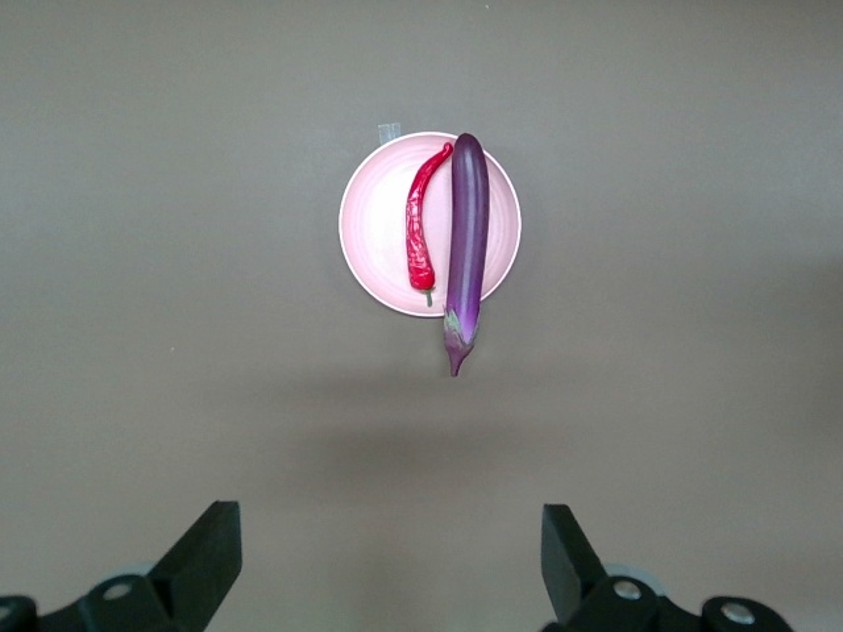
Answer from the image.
From the wrist camera view, how far is the pink plate at 373,207 from the fingertips (centimetres)? Number only. 44.0
Which way should you move, and how far in each direction, so you point directly at the red chili pepper at 419,266 (centimetres)? Number only. Count right and up as positive. [+0.3, +8.7]
how far ahead of the gripper tips is the red chili pepper at 419,266 along its axis
Measure in centimetres. Number only. 39.7
